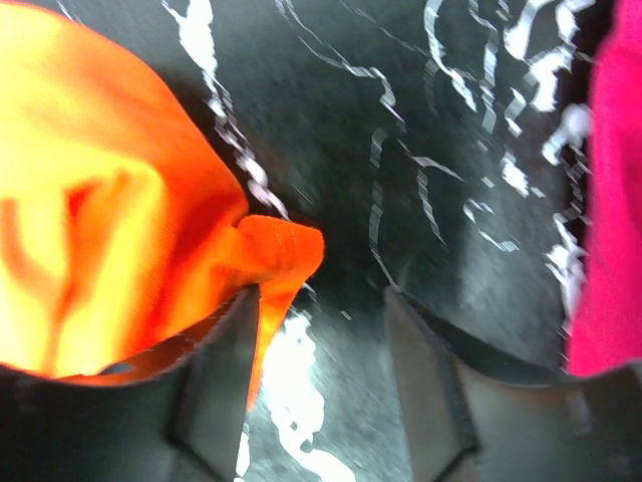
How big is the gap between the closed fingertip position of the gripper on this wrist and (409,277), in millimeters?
35

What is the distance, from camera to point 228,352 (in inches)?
3.93

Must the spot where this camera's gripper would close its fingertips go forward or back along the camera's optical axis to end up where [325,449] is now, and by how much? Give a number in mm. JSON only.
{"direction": "forward", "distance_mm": 21}

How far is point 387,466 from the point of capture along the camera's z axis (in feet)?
0.55

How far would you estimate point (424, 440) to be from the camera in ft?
0.30

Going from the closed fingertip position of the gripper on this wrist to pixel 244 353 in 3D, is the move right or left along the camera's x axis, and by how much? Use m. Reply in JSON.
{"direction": "left", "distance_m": 0.023}

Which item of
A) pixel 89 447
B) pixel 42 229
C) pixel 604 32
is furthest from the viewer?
pixel 604 32

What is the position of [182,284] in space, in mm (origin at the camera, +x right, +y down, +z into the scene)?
(-42, 12, 115)

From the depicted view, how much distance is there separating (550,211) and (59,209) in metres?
0.15

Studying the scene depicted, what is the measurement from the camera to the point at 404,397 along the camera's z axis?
114mm

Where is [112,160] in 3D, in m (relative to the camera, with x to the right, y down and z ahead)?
(-0.056, -0.022, 0.103)

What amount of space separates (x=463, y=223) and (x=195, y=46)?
117 mm

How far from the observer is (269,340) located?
0.522 ft

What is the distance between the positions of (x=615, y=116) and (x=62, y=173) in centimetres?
15.4

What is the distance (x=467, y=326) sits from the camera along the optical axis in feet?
0.50

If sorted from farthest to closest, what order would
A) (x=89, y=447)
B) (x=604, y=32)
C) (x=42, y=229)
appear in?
(x=604, y=32)
(x=42, y=229)
(x=89, y=447)

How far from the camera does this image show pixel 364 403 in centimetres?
16.3

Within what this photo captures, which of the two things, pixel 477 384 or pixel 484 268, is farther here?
pixel 484 268

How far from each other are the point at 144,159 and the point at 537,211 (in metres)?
0.13

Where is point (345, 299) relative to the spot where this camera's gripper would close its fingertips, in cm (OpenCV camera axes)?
(1.0, 0.2, 0.6)

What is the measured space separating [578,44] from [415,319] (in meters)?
0.10

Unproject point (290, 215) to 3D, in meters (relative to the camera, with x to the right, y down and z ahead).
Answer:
(-0.013, -0.011, 0.150)

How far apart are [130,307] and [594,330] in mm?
147

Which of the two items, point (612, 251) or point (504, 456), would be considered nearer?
point (504, 456)

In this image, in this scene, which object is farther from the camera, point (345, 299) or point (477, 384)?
point (345, 299)

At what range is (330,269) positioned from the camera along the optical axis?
6.03 inches

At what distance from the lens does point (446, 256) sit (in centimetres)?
14.7
